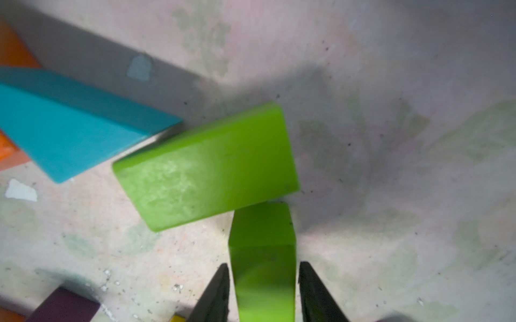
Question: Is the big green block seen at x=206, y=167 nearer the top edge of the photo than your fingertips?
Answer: yes

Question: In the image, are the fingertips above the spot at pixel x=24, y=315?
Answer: yes

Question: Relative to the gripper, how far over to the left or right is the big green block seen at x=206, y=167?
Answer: left 1.8 centimetres

